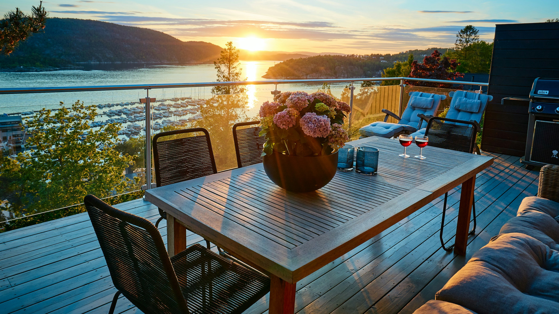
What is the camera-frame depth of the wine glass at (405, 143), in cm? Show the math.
Edges: (406, 134), (404, 157)
True size parallel to the image plane ≈ 15.5 cm
Size in pixels = √((406 - 404)² + (157 - 134)²) = 23 px
Focal length ≈ 380 px
Distance from the camera = focal length · true size / size in pixels = 380 · 15.5 / 23 = 256.1 cm
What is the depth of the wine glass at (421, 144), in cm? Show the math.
Edges: (421, 135), (421, 159)
True size parallel to the image plane ≈ 16.2 cm
Size in pixels = 159 - 135 = 24 px
Distance from the camera = focal length · true size / size in pixels = 380 · 16.2 / 24 = 256.5 cm
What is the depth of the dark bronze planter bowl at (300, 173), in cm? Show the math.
Edges: (264, 169), (336, 170)
True size parallel to the image plane ≈ 34.7 cm
Size in pixels = √((336 - 264)² + (170 - 169)²) = 72 px
Distance from the camera = focal length · true size / size in pixels = 380 · 34.7 / 72 = 183.1 cm
